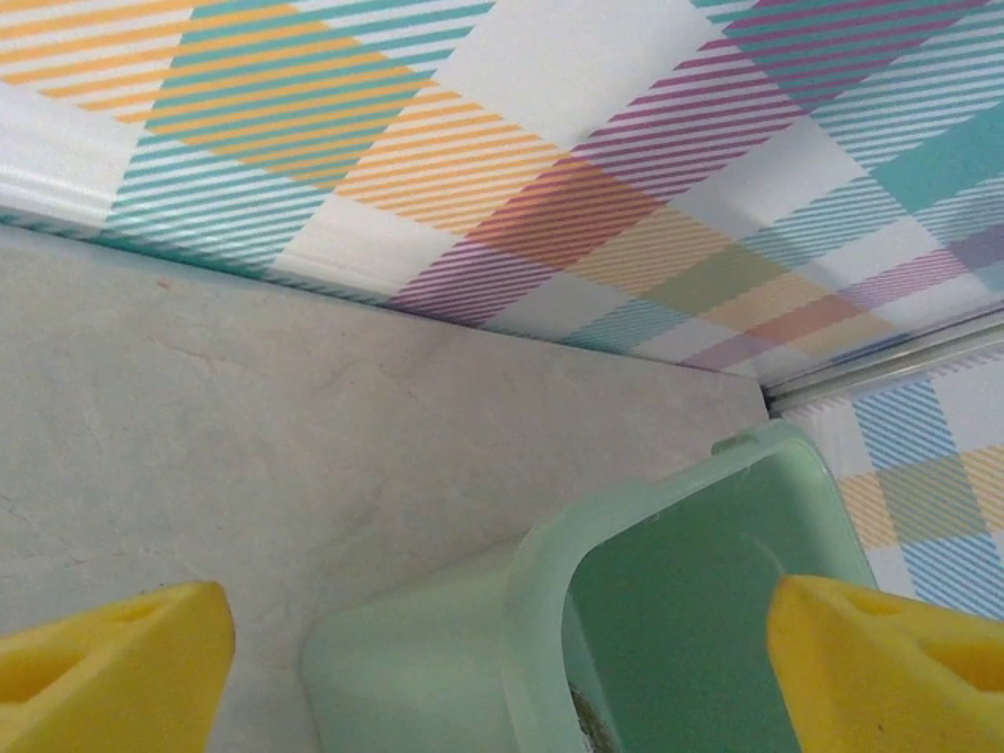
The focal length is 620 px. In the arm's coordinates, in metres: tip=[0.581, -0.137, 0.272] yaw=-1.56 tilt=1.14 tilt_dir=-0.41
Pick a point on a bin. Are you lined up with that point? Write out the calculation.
Bin: at (607, 631)
Going straight down, the gripper lands at: (104, 685)
Error right in the picture ≈ 0.292 m
Error up in the picture ≈ 0.042 m
Picture right, in the arm's axes = (cos(yaw), sin(yaw)) = (cos(-1.56), sin(-1.56)) = (0.011, -1.000)
Picture up, in the arm's axes = (-sin(yaw), cos(yaw)) = (1.000, 0.011)
Move = error right · picture right + error up · picture up = 0.292 · (0.011, -1.000) + 0.042 · (1.000, 0.011) = (0.045, -0.292) m
Goal = tip + move = (0.581, -0.137) + (0.045, -0.292) = (0.626, -0.429) m
Distance to move = √(0.045² + (-0.292)²) = 0.295 m
Lined up (within 0.02 m)? 0.295 ≥ 0.02, so no
